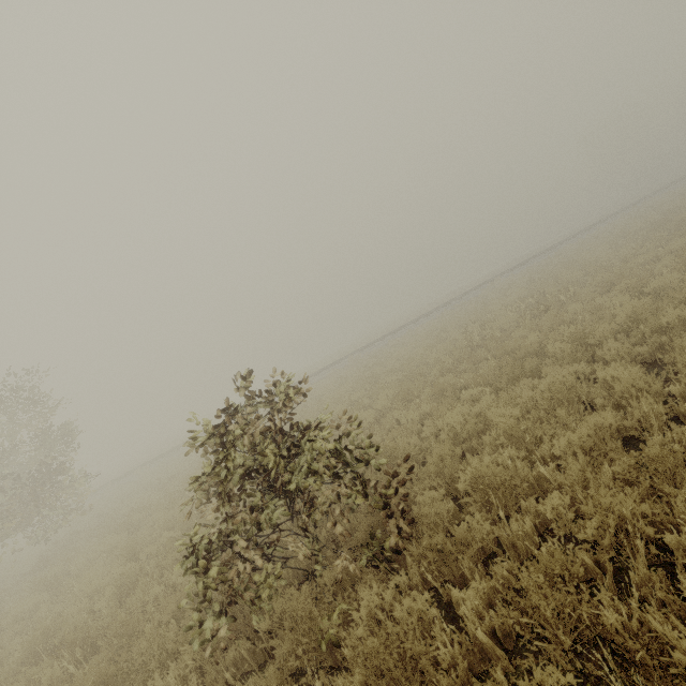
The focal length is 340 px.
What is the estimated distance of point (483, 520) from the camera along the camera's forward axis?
4.33 meters

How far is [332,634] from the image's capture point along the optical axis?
370 cm

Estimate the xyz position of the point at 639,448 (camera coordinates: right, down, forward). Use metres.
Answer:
(3.80, 1.35, 4.40)

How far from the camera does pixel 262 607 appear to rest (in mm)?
4172

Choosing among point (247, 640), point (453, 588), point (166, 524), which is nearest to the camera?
point (453, 588)

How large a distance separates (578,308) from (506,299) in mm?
9186

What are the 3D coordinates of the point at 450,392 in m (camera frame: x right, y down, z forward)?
(2.76, 1.27, 8.77)

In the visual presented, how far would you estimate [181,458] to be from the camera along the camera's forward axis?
24000 mm

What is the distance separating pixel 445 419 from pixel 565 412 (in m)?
1.96

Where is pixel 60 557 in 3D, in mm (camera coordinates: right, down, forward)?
(-10119, 7700, 12289)

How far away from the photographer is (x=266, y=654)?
4090 mm

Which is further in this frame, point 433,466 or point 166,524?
point 166,524

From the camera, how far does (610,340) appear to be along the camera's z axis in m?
6.69

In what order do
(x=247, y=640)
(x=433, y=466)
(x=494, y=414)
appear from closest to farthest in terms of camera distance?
(x=247, y=640) → (x=433, y=466) → (x=494, y=414)

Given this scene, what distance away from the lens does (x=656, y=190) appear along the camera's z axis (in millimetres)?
33250

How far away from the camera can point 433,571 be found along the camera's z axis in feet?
12.9

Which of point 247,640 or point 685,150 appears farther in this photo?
point 685,150

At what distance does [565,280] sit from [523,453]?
1287 cm

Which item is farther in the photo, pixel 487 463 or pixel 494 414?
pixel 494 414

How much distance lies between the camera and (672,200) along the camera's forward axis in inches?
920
